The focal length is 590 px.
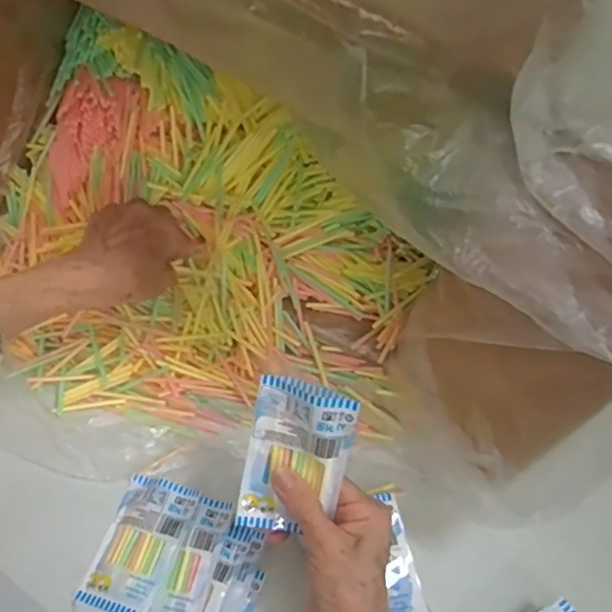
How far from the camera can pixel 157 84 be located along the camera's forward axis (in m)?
0.551

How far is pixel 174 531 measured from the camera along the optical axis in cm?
40.9

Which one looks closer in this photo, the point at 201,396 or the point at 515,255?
the point at 515,255

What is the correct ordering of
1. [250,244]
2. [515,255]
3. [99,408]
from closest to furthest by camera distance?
1. [515,255]
2. [99,408]
3. [250,244]

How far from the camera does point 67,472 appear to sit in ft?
1.443

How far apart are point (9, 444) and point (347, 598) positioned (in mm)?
297

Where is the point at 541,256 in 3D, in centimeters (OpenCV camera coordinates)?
(11.0, -2.0, 30.6)

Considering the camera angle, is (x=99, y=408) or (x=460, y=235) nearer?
(x=460, y=235)

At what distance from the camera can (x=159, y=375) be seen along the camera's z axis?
1.560 ft

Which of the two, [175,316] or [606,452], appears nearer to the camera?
[175,316]

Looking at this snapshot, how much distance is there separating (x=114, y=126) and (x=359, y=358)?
304 mm

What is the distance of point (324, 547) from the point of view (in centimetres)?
33.5

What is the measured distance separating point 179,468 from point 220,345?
110 millimetres

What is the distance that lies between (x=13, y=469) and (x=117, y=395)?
0.338 feet

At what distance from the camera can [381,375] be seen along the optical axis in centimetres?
51.2

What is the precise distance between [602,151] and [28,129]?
0.444 m

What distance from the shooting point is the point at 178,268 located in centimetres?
50.5

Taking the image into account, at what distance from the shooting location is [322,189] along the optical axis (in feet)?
1.776

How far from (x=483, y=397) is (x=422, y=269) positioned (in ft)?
0.508

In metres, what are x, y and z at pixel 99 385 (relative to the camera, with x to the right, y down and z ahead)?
(-0.177, 0.068, 0.480)

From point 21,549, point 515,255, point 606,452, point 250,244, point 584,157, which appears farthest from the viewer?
point 606,452

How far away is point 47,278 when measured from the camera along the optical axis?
37.7 cm

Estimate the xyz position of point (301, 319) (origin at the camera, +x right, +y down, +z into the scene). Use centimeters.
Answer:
(-0.7, 1.6, 53.0)
